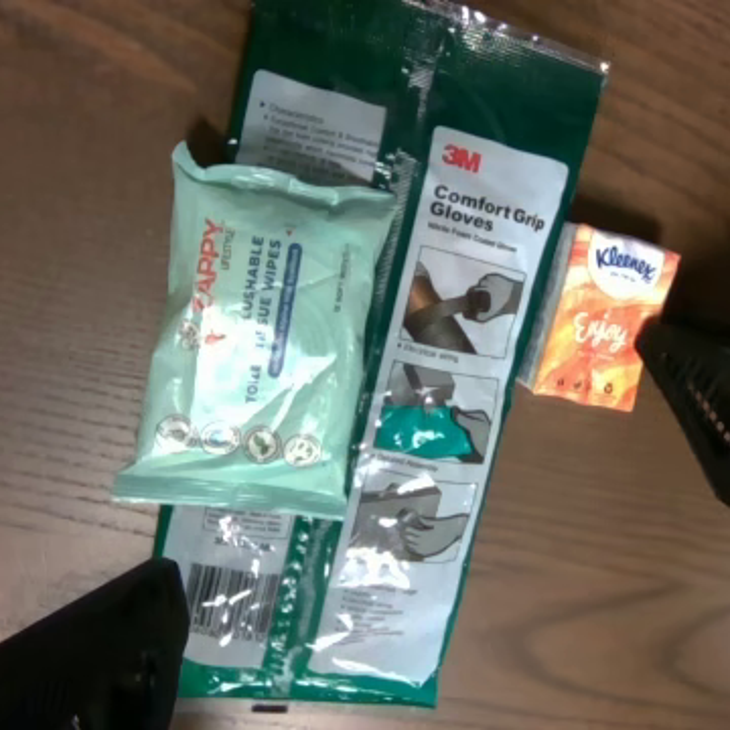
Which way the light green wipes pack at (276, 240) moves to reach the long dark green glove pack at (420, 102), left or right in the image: right.
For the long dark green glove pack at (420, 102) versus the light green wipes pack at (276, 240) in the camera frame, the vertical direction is up.
